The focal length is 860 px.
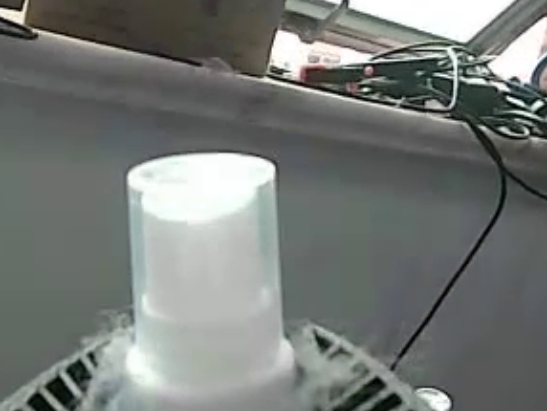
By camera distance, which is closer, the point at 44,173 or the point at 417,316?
the point at 44,173

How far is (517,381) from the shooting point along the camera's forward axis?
93.6 centimetres

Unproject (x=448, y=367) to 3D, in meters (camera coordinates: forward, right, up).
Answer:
(0.858, 0.169, -0.158)

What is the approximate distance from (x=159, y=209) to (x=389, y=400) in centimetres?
3.9

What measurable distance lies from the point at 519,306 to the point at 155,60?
52.5 centimetres

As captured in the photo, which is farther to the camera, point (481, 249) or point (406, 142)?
point (481, 249)

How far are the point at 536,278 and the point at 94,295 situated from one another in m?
0.525

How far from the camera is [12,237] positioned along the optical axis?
1.620 ft

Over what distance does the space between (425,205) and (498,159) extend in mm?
95

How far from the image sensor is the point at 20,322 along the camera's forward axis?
20.05 inches

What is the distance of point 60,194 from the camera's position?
508 mm

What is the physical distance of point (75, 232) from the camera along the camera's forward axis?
521 mm

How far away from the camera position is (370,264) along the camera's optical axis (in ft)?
2.399

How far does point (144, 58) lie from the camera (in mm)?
525

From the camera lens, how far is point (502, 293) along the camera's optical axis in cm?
87.7

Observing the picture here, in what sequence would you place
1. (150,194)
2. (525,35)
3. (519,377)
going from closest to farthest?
(150,194) < (519,377) < (525,35)

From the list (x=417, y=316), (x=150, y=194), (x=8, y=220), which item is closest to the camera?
(x=150, y=194)

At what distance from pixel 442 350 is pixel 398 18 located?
21.85 inches

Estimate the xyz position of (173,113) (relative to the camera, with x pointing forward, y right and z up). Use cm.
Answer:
(54.9, -6.4, 5.9)

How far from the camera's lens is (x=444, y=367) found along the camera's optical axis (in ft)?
2.801

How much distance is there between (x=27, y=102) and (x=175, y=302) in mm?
402

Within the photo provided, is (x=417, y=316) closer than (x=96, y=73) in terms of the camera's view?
No

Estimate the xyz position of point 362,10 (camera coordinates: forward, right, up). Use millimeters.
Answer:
(1175, 117, 260)
